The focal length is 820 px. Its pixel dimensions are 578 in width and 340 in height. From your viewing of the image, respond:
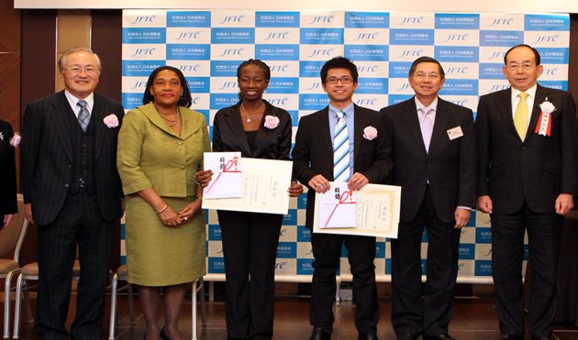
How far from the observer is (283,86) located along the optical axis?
21.0ft

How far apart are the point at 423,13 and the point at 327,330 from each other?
2.82m

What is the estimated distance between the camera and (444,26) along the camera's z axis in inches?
249

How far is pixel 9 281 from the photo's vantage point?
509cm

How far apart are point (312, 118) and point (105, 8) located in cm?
263

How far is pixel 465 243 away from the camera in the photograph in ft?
21.1

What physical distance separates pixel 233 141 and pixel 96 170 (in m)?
0.78

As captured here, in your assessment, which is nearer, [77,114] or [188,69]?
[77,114]

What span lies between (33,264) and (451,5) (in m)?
3.57

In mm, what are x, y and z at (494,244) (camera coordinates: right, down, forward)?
(1192, 431, 4683)

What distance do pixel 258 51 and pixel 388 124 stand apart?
207 centimetres

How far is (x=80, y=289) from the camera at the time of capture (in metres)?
4.71

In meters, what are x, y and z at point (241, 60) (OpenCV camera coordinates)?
(-0.37, -0.86, 6.40)

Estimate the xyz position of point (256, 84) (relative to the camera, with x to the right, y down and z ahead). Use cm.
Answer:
(-17, -46, 437)

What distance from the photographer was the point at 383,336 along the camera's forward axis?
502 cm

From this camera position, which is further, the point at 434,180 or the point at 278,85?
the point at 278,85

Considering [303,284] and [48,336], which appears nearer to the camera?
[48,336]

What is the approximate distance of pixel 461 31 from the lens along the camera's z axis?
631 cm

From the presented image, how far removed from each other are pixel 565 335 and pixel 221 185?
2.41 m

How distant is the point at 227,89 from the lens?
6430 millimetres

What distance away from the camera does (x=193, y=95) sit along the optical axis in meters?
6.41
